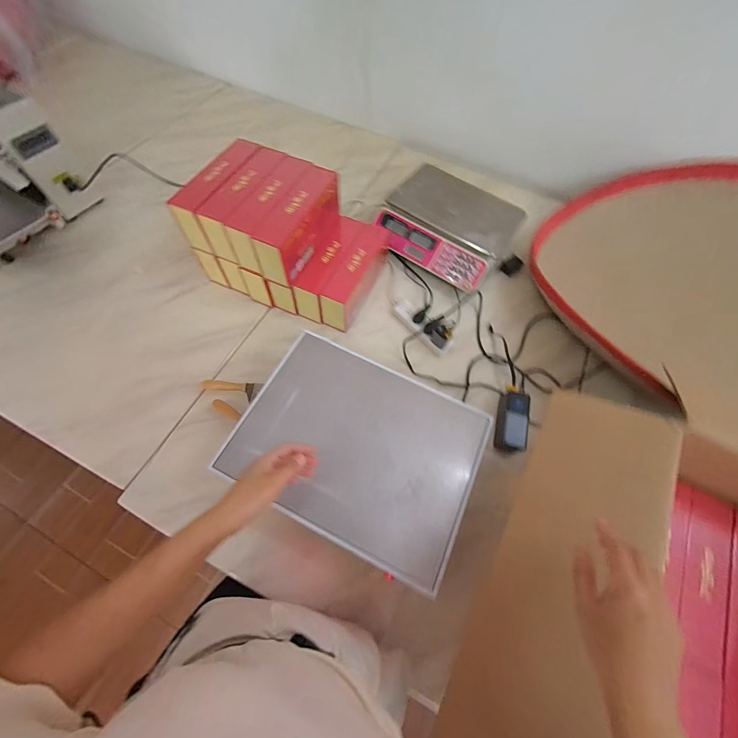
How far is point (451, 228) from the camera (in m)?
0.866
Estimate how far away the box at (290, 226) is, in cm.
72.9
